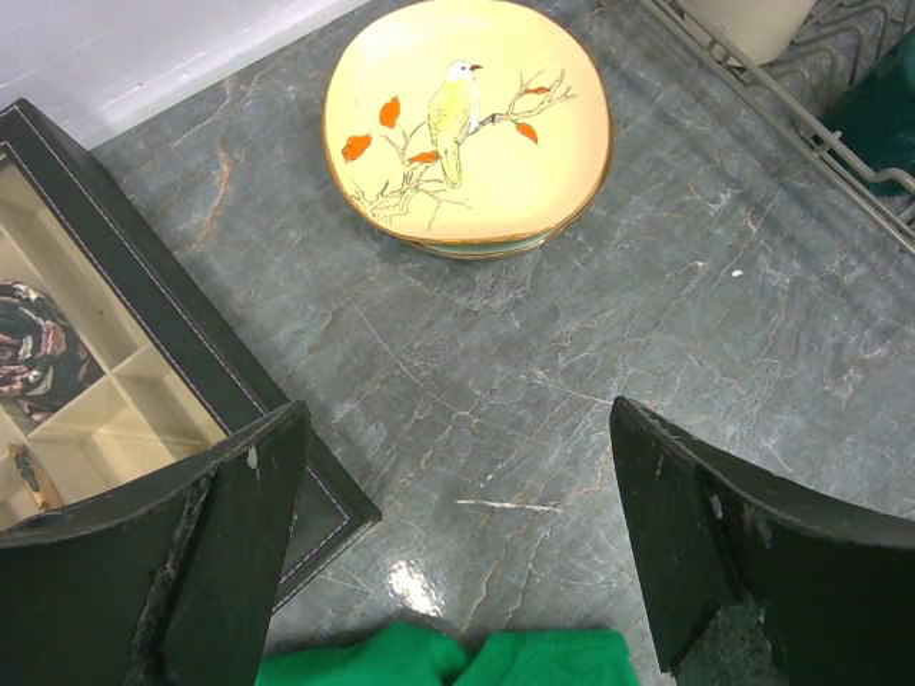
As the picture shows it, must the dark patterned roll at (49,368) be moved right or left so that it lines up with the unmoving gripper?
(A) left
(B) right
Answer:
B
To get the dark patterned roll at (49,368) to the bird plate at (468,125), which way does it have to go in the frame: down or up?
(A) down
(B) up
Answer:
B
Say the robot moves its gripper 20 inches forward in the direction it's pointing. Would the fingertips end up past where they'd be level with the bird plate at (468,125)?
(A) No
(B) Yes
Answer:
B
